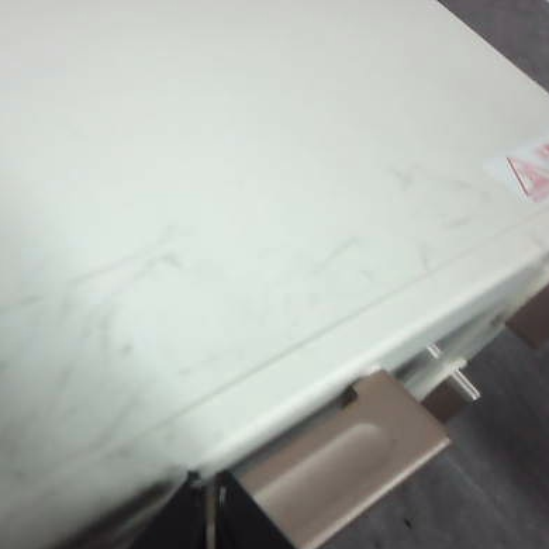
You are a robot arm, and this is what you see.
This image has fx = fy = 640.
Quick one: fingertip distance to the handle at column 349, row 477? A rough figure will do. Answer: 4 centimetres
